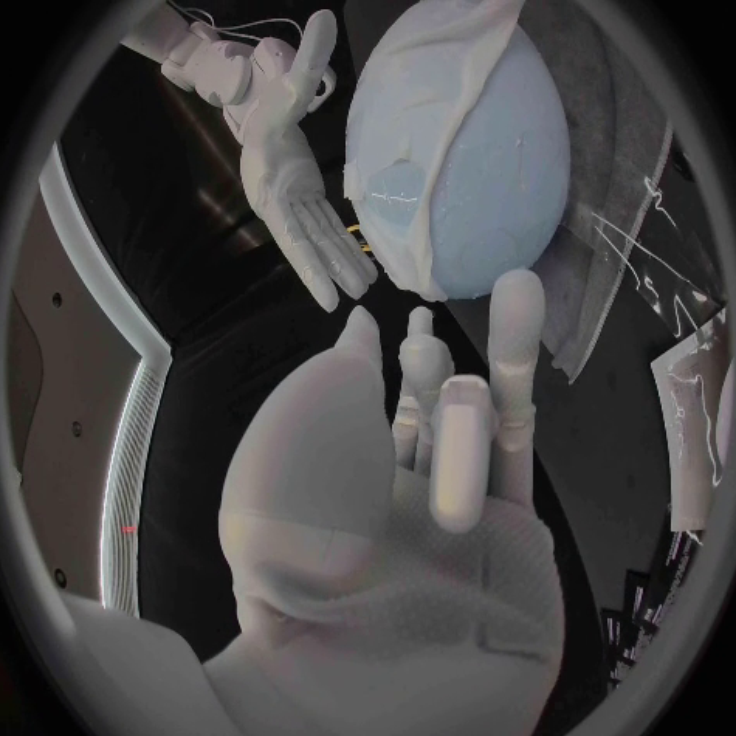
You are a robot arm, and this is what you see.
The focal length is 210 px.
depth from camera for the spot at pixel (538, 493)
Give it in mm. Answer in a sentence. It's 222 millimetres away.
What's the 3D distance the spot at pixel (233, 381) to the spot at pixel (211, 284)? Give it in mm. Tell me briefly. Close to 583 millimetres.
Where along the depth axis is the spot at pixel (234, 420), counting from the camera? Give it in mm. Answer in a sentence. I'd estimate 760 millimetres.
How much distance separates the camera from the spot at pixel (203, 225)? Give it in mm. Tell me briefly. 803 millimetres.
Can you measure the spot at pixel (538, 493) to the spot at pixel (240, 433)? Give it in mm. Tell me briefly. Roughly 901 millimetres in a straight line.
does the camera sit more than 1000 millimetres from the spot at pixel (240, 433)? No
